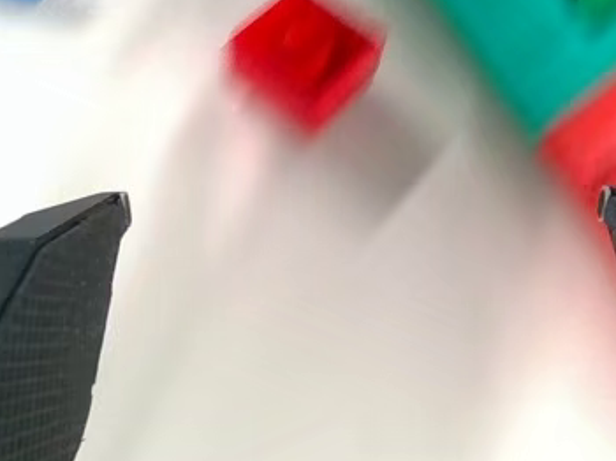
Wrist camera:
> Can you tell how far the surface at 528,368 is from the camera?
17.9 cm
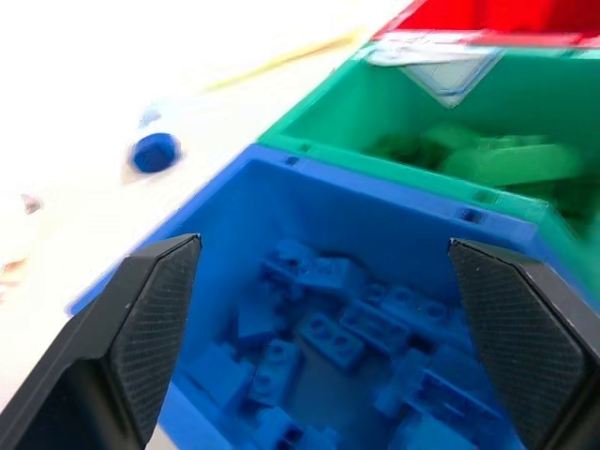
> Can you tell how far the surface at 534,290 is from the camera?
6.8 cm
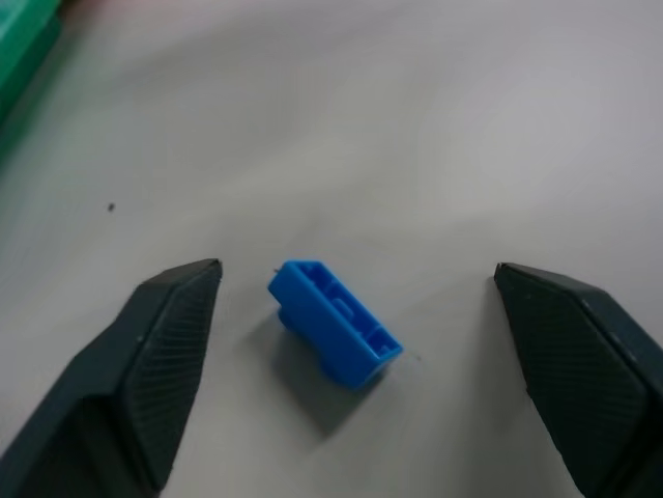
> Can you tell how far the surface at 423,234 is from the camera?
11.9 cm
